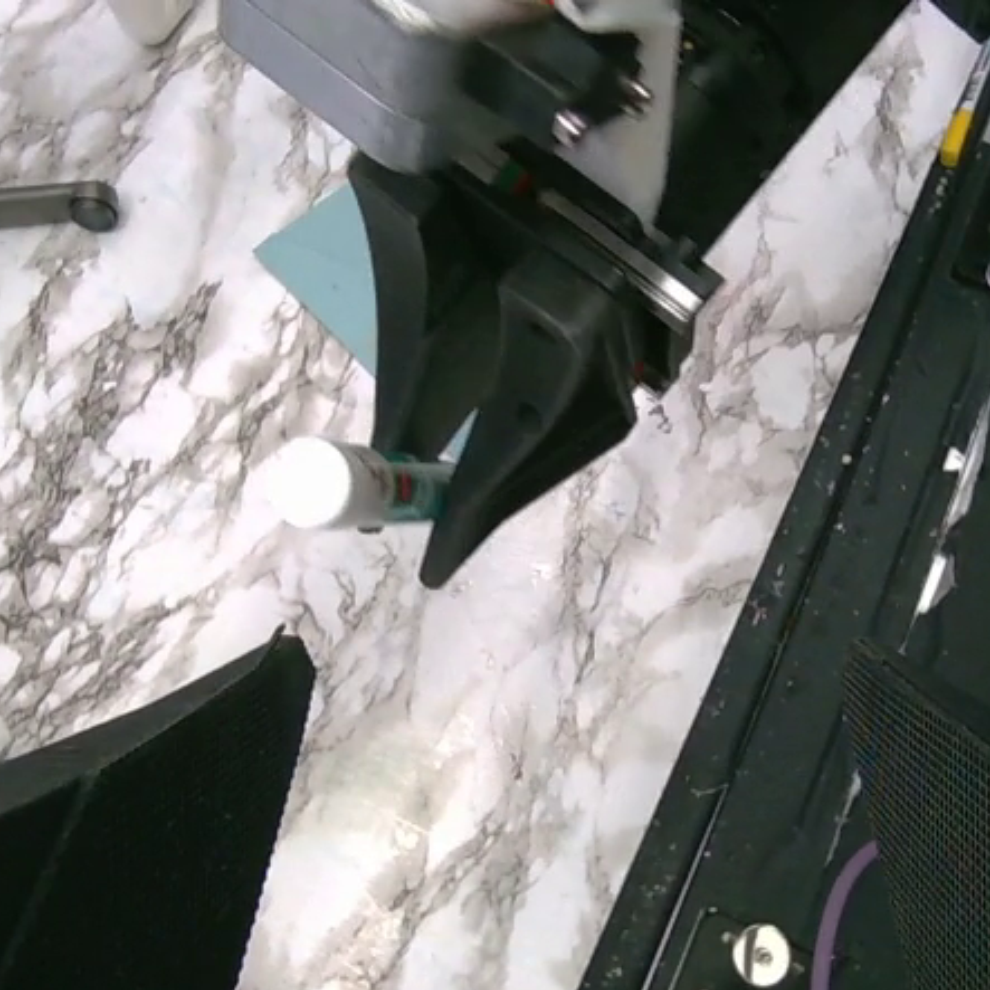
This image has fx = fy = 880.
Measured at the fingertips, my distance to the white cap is 7.6 centimeters.
